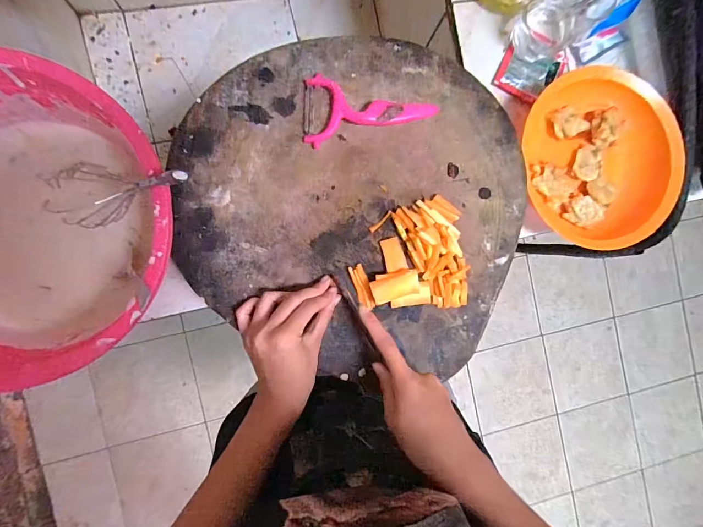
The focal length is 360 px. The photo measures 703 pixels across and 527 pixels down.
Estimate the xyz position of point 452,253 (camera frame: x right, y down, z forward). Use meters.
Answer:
(0.104, -0.010, 0.373)

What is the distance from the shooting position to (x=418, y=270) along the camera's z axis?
37.5 centimetres

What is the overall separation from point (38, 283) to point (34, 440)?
40.87 inches

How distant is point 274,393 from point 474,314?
8.68 inches

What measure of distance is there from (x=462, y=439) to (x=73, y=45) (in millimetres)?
818

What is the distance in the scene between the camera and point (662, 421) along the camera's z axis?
1374mm

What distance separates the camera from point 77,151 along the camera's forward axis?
363 millimetres

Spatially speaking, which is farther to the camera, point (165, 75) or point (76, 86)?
point (165, 75)

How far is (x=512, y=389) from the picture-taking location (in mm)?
1288

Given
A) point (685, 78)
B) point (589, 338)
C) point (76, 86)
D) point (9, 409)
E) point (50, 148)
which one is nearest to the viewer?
point (76, 86)

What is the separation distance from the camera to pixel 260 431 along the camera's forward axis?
0.323 meters

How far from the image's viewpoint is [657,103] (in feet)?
1.426

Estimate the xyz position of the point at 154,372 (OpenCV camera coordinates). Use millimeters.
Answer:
(-606, 337, 1117)

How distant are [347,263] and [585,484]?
1.519 m

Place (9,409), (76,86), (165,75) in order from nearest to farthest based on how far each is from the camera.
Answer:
1. (76,86)
2. (165,75)
3. (9,409)

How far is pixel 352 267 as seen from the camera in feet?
1.222

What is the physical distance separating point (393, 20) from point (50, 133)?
0.598m

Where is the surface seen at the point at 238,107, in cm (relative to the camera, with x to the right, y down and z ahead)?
(-11.2, -15.5, 35.9)

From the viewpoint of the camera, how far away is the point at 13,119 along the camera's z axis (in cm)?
34.7

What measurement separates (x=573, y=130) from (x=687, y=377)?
1.498 m

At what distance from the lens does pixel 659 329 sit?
135.0cm

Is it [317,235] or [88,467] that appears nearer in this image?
[317,235]

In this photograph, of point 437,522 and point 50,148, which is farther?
point 50,148
